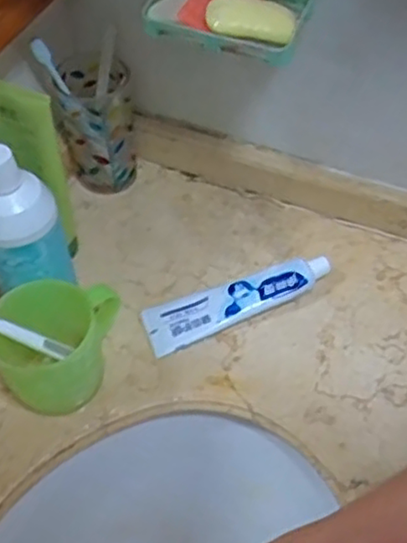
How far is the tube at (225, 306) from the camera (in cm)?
66.6
